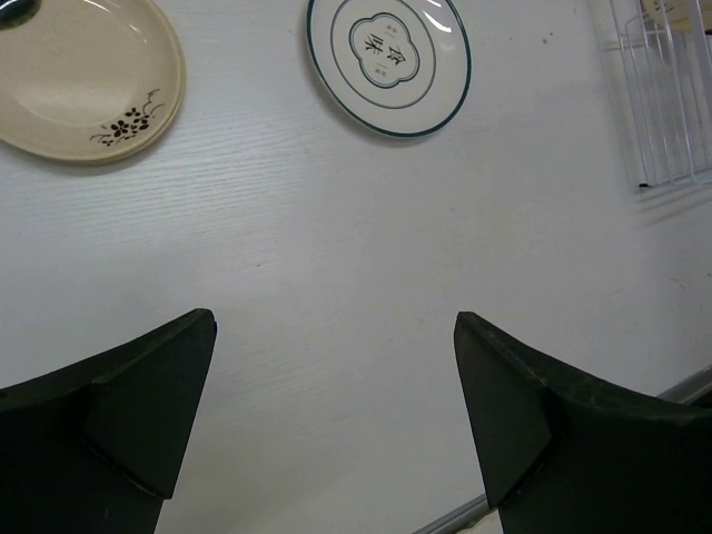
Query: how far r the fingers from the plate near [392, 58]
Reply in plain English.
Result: From the fingertips, the distance to the plate near [392, 58] comes to 36.6 cm.
